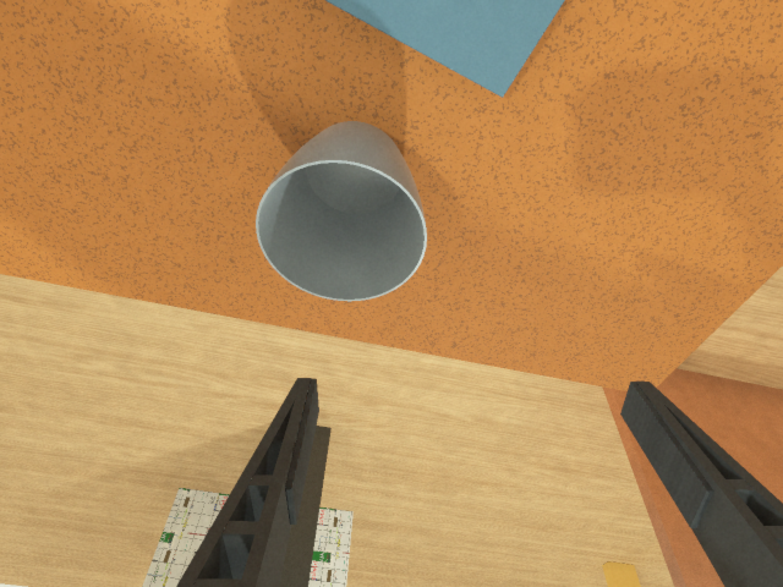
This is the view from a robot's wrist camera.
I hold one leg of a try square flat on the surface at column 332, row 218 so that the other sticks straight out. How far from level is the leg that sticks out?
About 14 degrees

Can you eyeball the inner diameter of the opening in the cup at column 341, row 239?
About 83 mm

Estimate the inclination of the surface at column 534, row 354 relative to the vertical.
About 90 degrees

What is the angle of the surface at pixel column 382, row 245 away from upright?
About 11 degrees

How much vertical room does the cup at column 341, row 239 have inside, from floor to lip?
About 70 mm

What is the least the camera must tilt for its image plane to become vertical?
About 48 degrees

